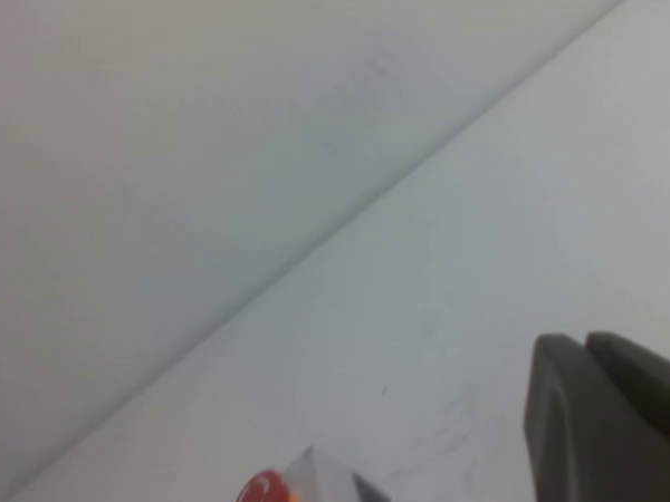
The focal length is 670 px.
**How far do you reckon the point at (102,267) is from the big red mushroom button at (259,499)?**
That's roughly 38.1 centimetres.

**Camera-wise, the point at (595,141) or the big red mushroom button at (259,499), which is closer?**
The big red mushroom button at (259,499), it seems.

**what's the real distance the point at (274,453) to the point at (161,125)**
Around 31.1 centimetres, point to point.

